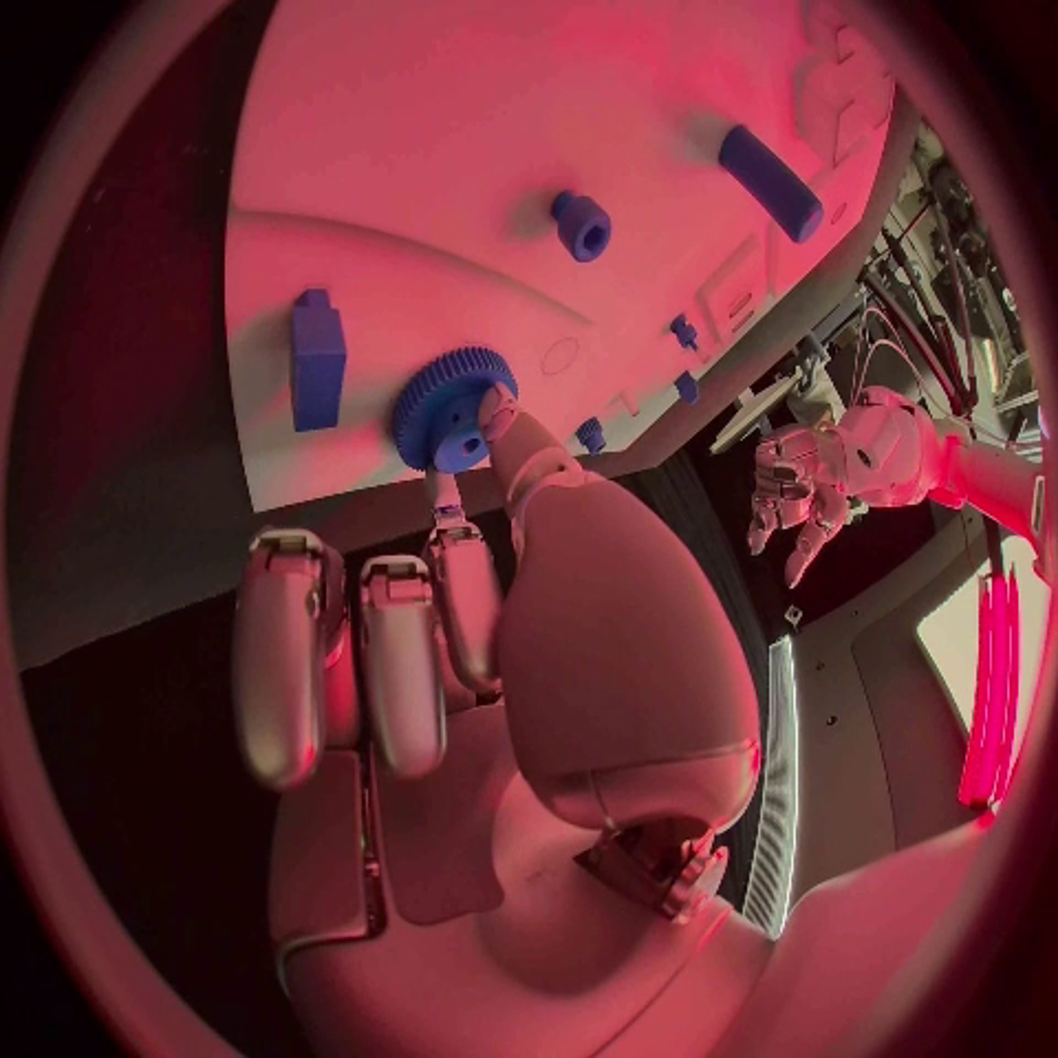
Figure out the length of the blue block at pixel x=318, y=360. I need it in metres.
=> around 0.031 m
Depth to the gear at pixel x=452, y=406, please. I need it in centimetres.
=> around 11.3 cm
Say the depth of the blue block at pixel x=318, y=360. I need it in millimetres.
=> around 54 mm
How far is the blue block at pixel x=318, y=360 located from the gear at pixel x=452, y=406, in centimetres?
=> around 6.3 cm
